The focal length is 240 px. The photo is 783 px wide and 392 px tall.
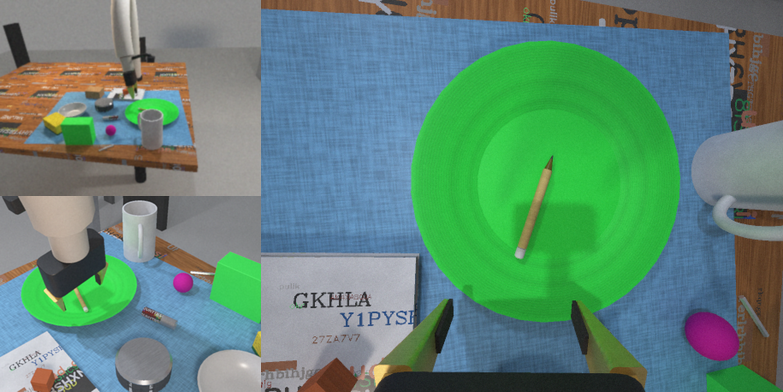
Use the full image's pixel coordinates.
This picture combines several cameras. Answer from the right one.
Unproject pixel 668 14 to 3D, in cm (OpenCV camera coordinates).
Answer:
(71.0, -87.9, 120.1)

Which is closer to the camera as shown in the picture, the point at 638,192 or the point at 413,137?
the point at 413,137

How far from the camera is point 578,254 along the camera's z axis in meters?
0.217

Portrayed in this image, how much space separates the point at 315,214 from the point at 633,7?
1.494 m

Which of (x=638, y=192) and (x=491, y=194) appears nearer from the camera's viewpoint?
(x=491, y=194)

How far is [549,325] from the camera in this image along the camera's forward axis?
21.8 centimetres

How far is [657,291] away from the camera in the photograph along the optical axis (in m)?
0.240

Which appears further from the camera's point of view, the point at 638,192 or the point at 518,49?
the point at 638,192

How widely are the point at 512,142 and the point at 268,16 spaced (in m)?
0.195

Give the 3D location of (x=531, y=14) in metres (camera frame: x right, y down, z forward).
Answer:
(0.008, -0.155, 0.210)

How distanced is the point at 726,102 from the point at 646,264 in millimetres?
186

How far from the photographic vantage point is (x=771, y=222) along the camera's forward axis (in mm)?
266

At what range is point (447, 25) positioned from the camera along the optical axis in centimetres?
19.6

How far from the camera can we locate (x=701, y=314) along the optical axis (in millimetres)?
232

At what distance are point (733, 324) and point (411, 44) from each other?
0.405 metres

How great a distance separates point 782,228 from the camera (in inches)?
6.45

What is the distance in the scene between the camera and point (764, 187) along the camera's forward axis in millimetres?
187
